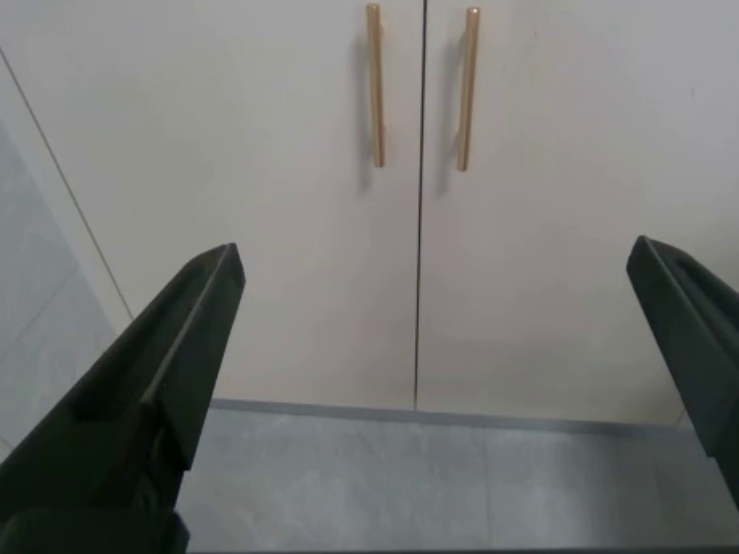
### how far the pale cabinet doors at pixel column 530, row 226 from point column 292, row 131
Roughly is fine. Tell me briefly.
Estimated: 26 cm.

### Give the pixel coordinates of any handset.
I don't see the handset anywhere in the frame.

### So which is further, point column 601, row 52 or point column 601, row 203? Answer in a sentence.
The farther one is point column 601, row 203.

